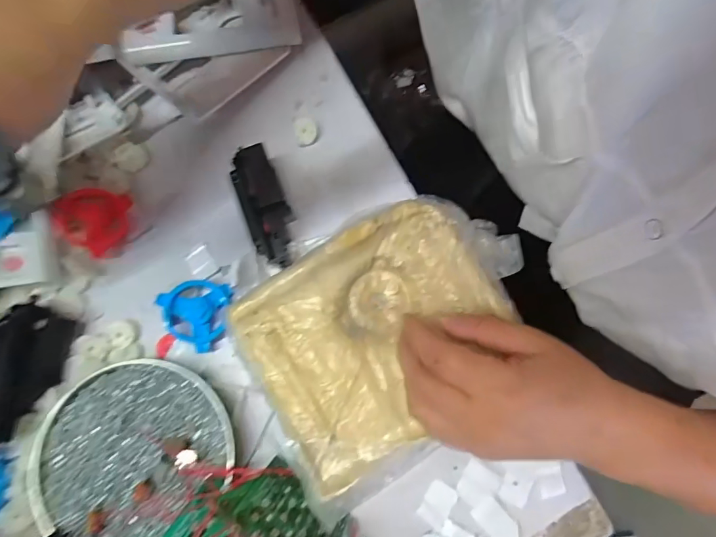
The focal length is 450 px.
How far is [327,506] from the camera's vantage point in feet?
0.965

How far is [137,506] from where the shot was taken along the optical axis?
0.315 meters

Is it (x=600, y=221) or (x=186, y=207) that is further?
(x=186, y=207)

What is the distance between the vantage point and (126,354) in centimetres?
34.4

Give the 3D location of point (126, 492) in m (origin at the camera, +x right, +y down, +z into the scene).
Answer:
(-0.165, 0.160, 0.317)

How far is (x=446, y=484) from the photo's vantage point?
0.321 m

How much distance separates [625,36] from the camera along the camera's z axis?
219 millimetres

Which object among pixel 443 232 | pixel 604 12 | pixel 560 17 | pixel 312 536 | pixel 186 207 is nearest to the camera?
pixel 604 12

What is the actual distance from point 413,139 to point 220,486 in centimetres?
92.6

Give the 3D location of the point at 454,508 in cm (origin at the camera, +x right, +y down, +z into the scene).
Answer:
(6.9, 17.2, 32.0)

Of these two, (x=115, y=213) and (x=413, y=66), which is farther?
(x=413, y=66)

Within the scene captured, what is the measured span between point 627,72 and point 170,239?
0.329 m

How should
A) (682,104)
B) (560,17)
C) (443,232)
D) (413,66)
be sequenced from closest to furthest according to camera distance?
(682,104) → (560,17) → (443,232) → (413,66)

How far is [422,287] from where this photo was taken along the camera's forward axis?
1.075ft

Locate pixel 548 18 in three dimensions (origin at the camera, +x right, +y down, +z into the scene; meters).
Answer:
(0.109, -0.143, 0.256)

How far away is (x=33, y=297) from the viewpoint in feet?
1.090

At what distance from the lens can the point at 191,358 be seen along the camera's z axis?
34.2 cm

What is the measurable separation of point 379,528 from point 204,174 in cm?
30.4

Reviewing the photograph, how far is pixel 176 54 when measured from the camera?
1.220 ft

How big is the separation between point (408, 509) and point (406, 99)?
938mm

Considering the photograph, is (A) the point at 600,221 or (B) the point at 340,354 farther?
(B) the point at 340,354

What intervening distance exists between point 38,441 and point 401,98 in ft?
3.161
